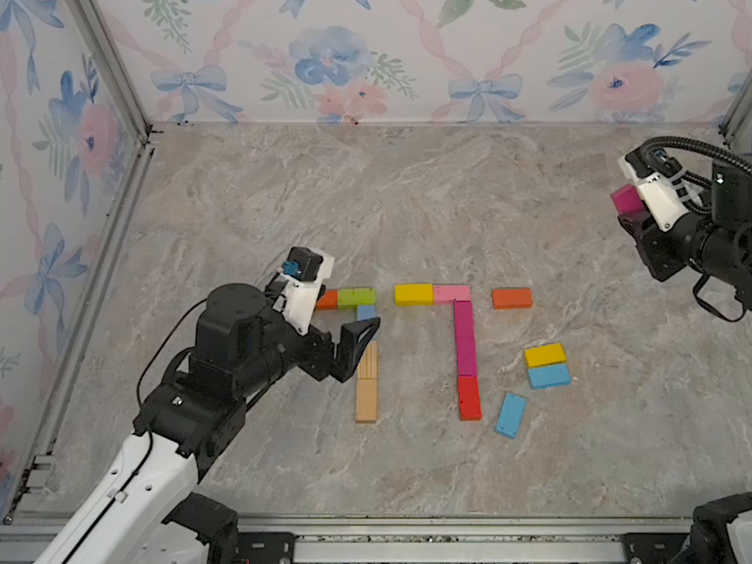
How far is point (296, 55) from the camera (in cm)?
115.1
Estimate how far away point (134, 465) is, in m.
0.522
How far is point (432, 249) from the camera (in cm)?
106.1
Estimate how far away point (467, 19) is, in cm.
109.1
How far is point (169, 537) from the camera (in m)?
0.635
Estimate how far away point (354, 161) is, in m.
1.180
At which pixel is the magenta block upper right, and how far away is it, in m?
(466, 346), 0.944 m
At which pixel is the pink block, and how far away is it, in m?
(444, 294), 0.991 m
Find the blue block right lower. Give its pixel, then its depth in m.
(541, 378), 0.912 m
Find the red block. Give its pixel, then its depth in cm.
(470, 405), 88.6 cm
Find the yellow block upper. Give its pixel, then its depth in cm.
(405, 294), 98.7 cm
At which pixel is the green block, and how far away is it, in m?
(348, 298), 0.983 m
